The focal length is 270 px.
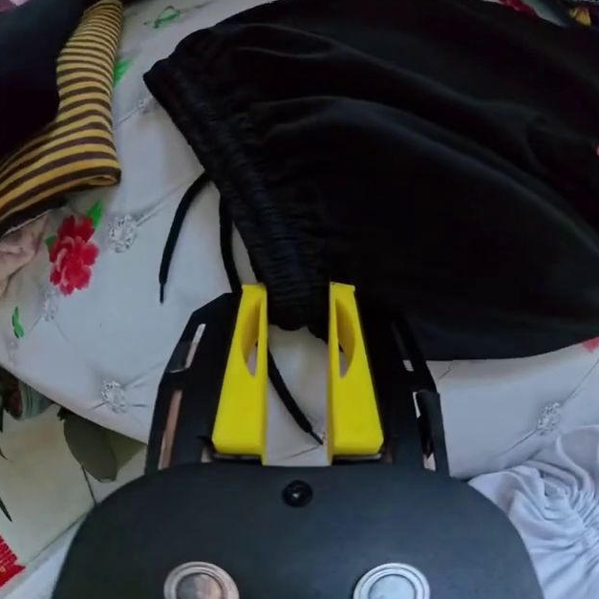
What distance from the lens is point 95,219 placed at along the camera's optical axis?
212 mm

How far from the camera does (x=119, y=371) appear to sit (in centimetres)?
20.5

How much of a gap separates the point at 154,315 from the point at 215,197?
110mm

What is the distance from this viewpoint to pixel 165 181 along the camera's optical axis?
8.09 inches

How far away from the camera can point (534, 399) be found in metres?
0.18

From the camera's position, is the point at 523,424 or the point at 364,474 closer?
the point at 364,474

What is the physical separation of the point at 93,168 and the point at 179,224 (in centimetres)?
9.9

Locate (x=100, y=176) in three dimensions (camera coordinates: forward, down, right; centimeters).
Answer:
(18.4, -10.6, -17.8)

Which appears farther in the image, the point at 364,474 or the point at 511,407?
the point at 511,407

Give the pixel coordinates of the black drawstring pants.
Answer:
(434, 153)

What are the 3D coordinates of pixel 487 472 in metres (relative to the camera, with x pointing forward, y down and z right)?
(0.193, 0.173, 0.183)

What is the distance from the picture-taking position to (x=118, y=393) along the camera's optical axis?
0.677 ft

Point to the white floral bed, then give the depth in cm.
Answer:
(128, 277), 20.7 cm

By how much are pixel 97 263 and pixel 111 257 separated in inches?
0.72

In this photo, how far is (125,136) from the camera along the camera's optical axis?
0.680 ft

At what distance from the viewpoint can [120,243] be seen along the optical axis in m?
0.21

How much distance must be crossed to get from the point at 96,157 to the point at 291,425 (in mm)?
288

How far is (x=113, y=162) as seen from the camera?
0.19 metres

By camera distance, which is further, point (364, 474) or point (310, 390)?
point (310, 390)

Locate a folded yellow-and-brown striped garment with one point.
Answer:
[47,148]
